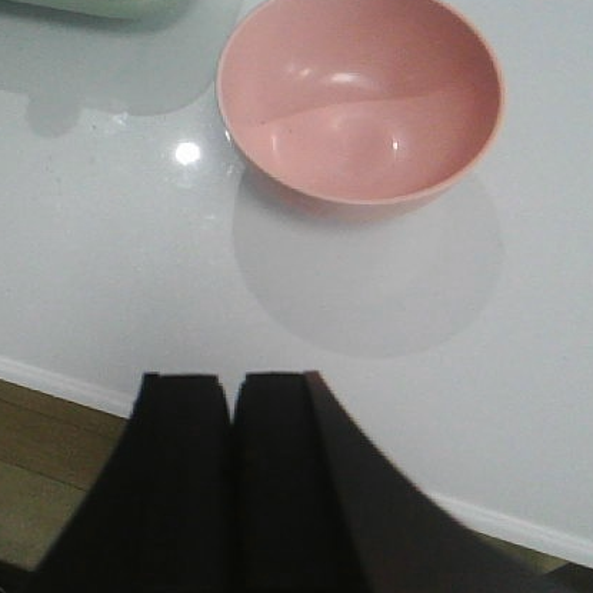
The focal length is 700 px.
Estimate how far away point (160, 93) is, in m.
0.409
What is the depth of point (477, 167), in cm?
37.9
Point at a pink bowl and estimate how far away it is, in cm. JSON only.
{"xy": [360, 89], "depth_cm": 38.2}
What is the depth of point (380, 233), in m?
0.364
